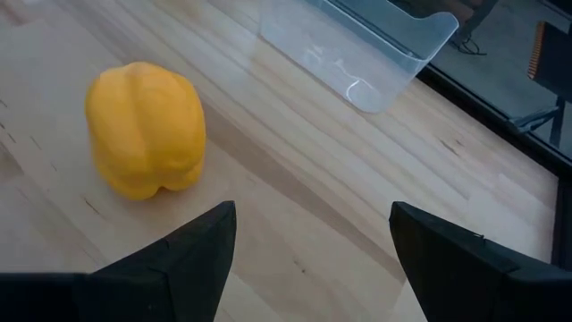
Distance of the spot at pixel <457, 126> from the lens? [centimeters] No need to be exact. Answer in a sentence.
Measured from the camera, the spot at pixel <457, 126> is 35 cm away.
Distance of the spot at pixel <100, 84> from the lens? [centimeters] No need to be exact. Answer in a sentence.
Measured from the camera, the spot at pixel <100, 84> is 17 cm away.
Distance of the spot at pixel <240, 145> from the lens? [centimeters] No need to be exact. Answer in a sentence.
Measured from the camera, the spot at pixel <240, 145> is 25 cm away.
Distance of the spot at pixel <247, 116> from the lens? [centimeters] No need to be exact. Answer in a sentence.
Measured from the camera, the spot at pixel <247, 116> is 27 cm away.
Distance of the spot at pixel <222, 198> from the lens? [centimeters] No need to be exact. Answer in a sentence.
Measured from the camera, the spot at pixel <222, 198> is 22 cm away.
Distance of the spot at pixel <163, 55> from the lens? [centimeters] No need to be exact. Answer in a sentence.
Measured from the camera, the spot at pixel <163, 55> is 29 cm away.
